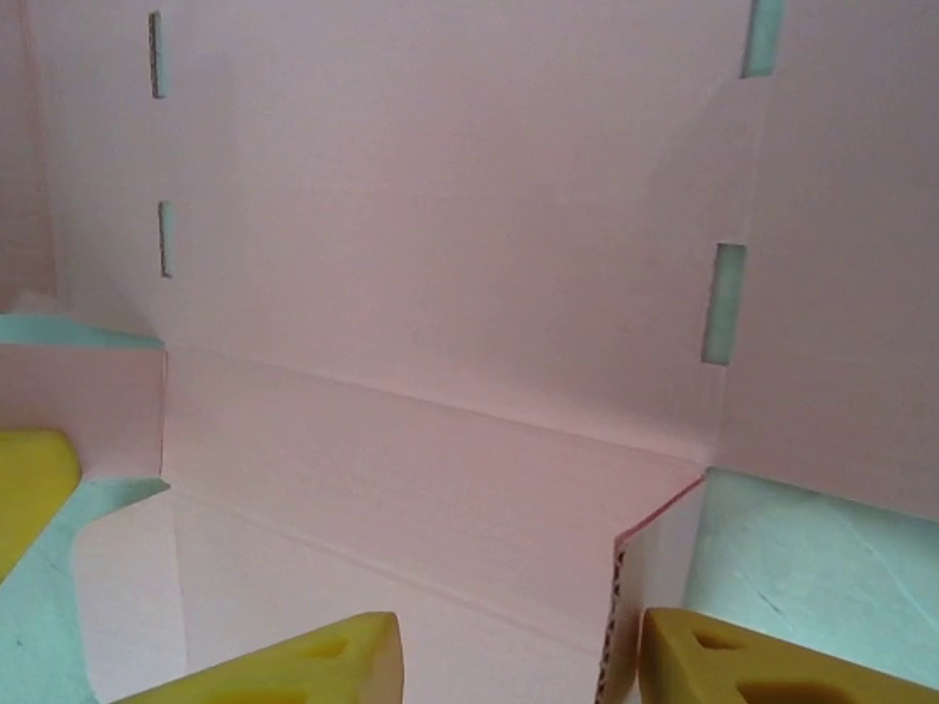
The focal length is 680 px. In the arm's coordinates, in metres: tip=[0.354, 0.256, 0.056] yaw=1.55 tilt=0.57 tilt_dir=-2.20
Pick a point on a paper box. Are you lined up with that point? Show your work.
Paper box: at (410, 221)
Spot straight below the gripper: (620, 545)
Offset right in the picture ≈ -0.045 m
Offset up in the picture ≈ 0.064 m
Picture right, in the arm's axes = (cos(yaw), sin(yaw)) = (cos(1.55), sin(1.55)) = (0.021, 1.000)
Picture up, in the arm's axes = (-sin(yaw), cos(yaw)) = (-1.000, 0.021)
Move = offset right * picture right + offset up * picture up = -0.045 * (0.021, 1.000) + 0.064 * (-1.000, 0.021) = (-0.065, -0.044) m
New position = tip + move = (0.354, 0.256) + (-0.065, -0.044) = (0.289, 0.212) m
Distance to move = sqrt((-0.065)^2 + (-0.044)^2) = 0.078 m
Lined up (within 0.02 m)? 0.078 >= 0.02, so no
